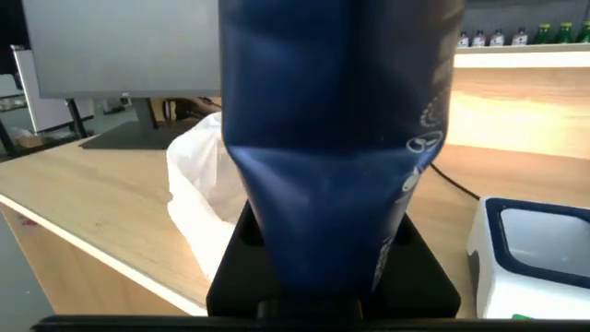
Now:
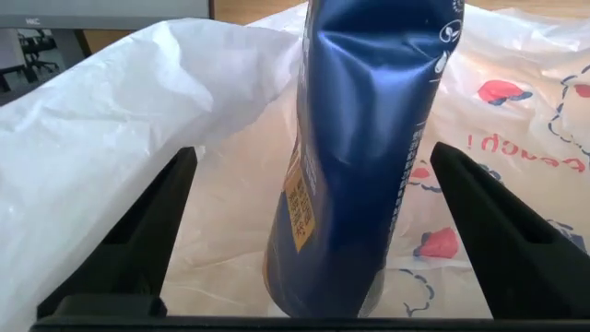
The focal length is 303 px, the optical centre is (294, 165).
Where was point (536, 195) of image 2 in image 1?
hidden
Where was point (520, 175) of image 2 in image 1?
hidden
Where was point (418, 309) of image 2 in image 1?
hidden
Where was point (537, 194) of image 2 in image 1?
hidden
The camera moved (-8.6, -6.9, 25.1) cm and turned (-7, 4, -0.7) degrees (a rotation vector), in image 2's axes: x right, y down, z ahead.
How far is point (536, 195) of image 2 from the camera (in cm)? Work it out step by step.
In image 1: hidden, so can't triangulate
Estimated depth ≈ 17.8 cm
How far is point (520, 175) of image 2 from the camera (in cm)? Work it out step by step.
In image 1: hidden, so can't triangulate
Estimated depth ≈ 18.1 cm
